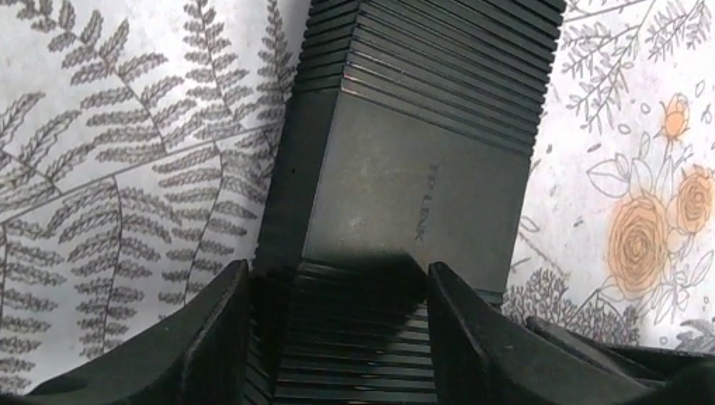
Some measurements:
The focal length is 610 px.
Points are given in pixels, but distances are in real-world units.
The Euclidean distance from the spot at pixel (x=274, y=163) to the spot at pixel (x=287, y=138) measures 0.8 cm.
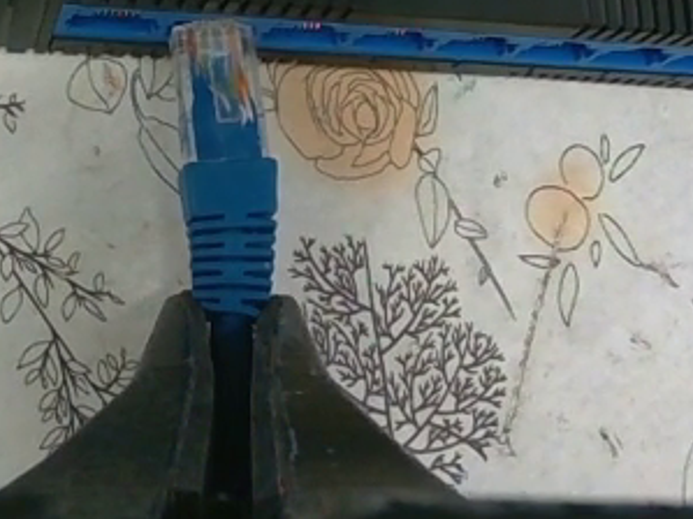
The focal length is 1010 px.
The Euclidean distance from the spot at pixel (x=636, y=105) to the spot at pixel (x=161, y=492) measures 13.8 cm.
